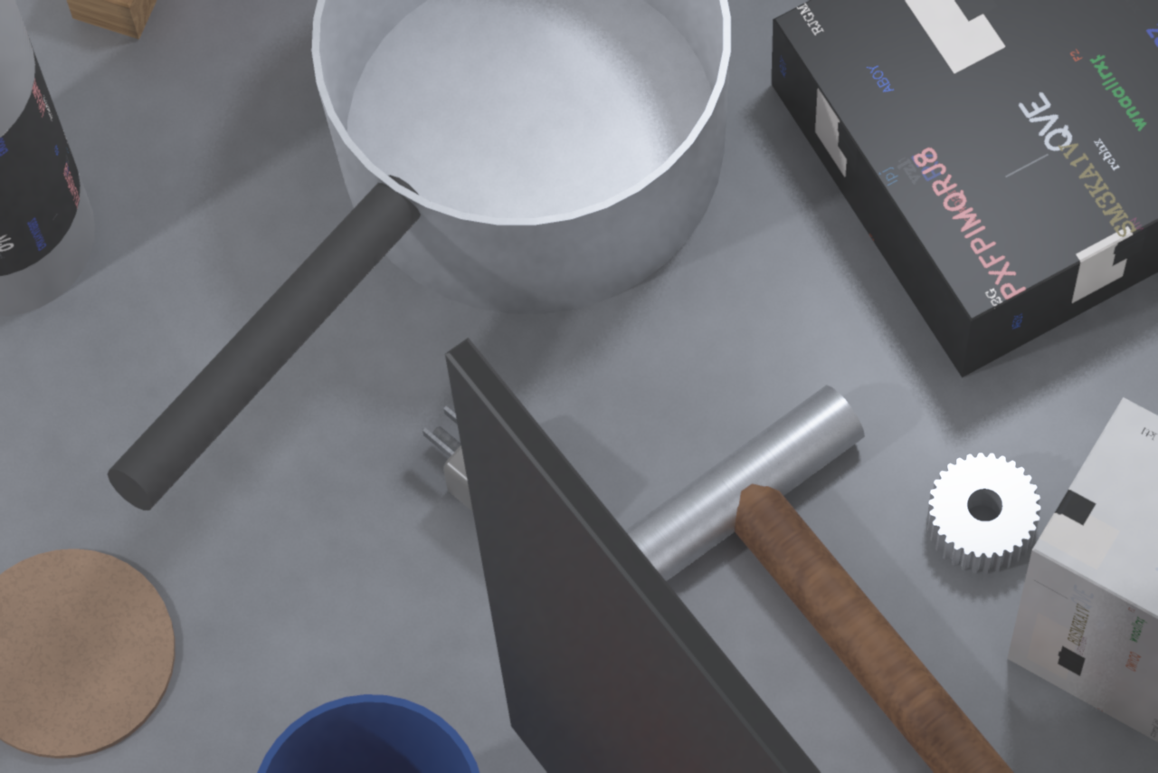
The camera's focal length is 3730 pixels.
How much distance separates the camera from the gear at pixel [993, 493]?
A: 1.51 m B: 0.45 m C: 0.83 m D: 2.77 m
A
Could you estimate how far the hammer at pixel [814, 572] is from the camera?
A: 2.79 m B: 9.73 m C: 5.21 m D: 1.49 m
D
What's the depth of the coaster at pixel [80, 653] in this frame?
A: 2.47 m B: 1.51 m
B
Tell me if the pot at pixel [486, 149] is beyond 3.5 m from the camera.
A: No B: Yes
A
What depth does the camera see the spot at pixel [1096, 470] at?
A: 0.41 m B: 2.57 m C: 1.39 m D: 0.75 m
C
